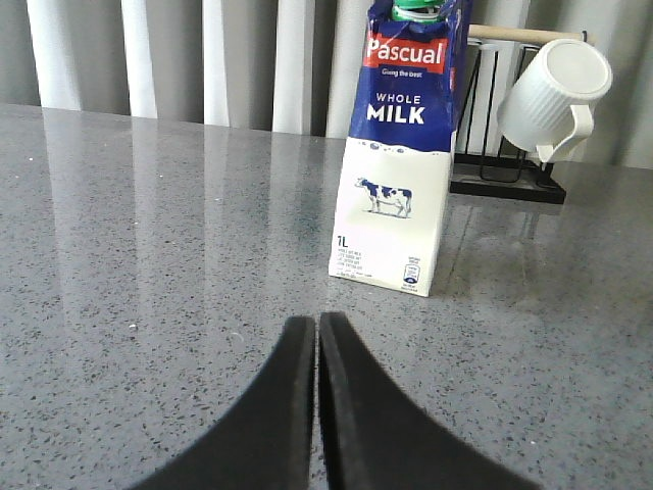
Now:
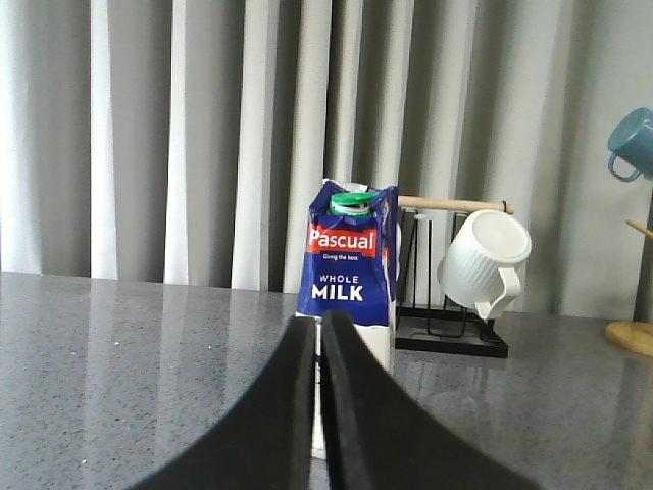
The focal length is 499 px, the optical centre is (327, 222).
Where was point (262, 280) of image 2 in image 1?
[304, 124]
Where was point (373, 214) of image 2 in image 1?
[445, 21]
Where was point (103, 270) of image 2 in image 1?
[142, 108]
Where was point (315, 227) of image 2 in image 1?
[374, 35]
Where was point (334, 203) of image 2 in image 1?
[397, 8]
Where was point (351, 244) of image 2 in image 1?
[415, 58]
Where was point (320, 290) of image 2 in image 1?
[377, 111]
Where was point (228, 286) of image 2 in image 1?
[269, 129]
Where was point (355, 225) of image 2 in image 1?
[422, 33]
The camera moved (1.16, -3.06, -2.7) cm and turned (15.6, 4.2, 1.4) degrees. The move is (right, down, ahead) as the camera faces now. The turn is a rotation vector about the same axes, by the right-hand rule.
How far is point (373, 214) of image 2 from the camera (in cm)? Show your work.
Match in image 1: (445, 21)
Lens distortion: small
With the camera's turn undone = (445, 21) rotated by (-15.6, -4.2, -1.4) degrees = (397, 166)
Shift in y = 166 - 214 = -48 px
Pixels from centre = 166 - 222 = -56 px
Depth = (focal length × move down - pixels from centre × move ahead) / shift = (499 × (-3.06) - (-56) × (-2.7)) / (-48) = (-1526.94 - 151.2) / (-48) = -1678.14 / (-48) = 35.0 cm
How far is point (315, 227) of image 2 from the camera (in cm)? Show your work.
Match in image 1: (374, 35)
Lens distortion: small
With the camera's turn undone = (374, 35) rotated by (-15.6, -4.2, -1.4) degrees = (333, 179)
Shift in y = 179 - 227 = -48 px
Pixels from centre = 179 - 222 = -43 px
Depth = (focal length × move down - pixels from centre × move ahead) / shift = (499 × (-3.06) - (-43) × (-2.7)) / (-48) = (-1526.94 - 116.1) / (-48) = -1643.04 / (-48) = 34.2 cm
